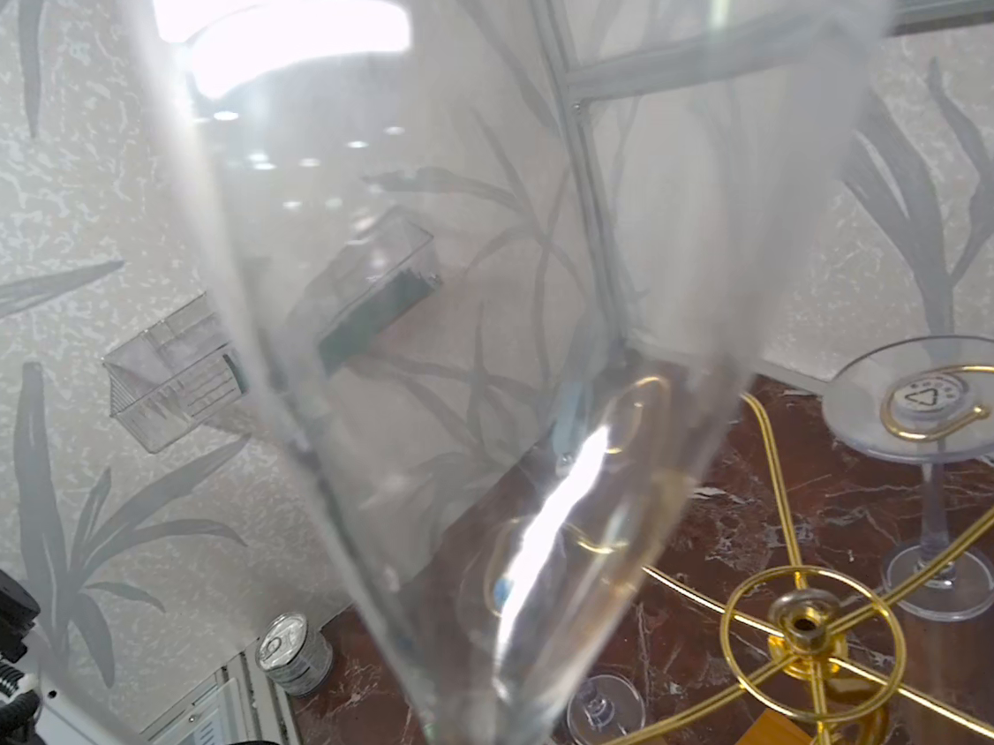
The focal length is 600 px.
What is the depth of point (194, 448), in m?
0.720
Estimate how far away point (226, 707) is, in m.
0.779
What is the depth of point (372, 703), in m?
0.681
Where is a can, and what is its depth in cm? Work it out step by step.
Position in the image: (297, 657)
Opposite edges: (267, 628), (322, 680)
Size in the image = sqrt((322 - 267)^2 + (680 - 628)^2) = 76 px
Physical size ≈ 9.2 cm
Depth = focal length * physical size / size in the image = 600 * 9.2 / 76 = 72.6 cm
